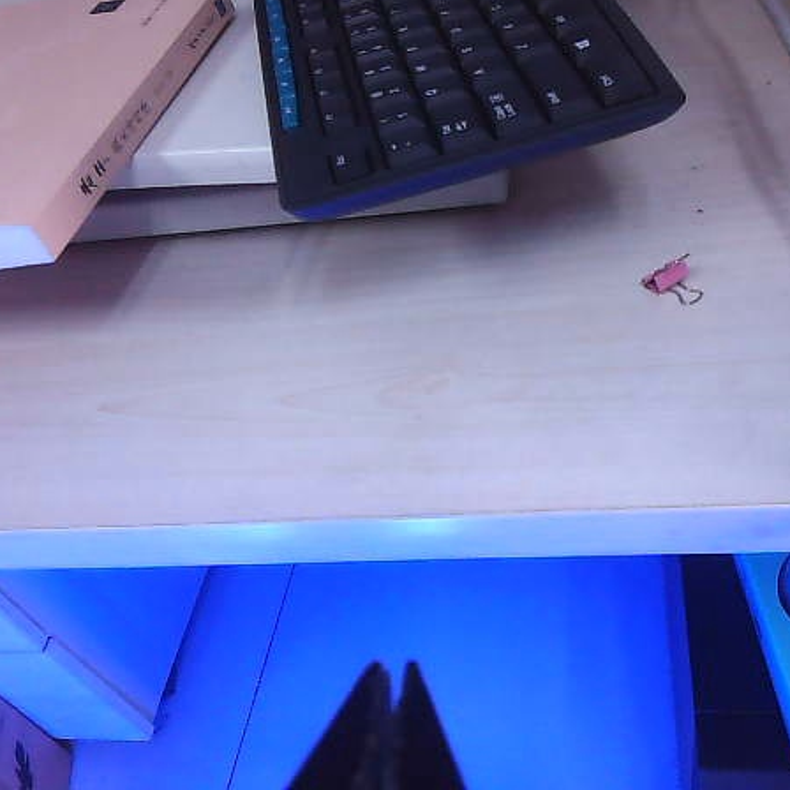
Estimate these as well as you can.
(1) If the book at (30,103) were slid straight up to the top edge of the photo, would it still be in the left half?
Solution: yes
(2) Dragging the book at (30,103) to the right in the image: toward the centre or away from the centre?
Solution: toward the centre
